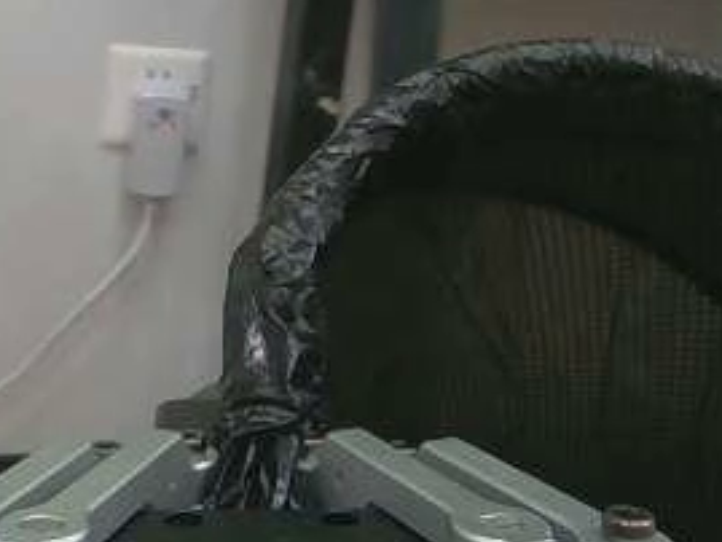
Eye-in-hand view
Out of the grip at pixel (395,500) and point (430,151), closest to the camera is the grip at pixel (395,500).
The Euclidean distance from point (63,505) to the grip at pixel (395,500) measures 5 cm.
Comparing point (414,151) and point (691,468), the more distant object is point (691,468).
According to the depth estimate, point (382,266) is 27 cm from the camera.
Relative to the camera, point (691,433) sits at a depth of 30 cm.
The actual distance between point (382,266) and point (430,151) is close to 3 cm.
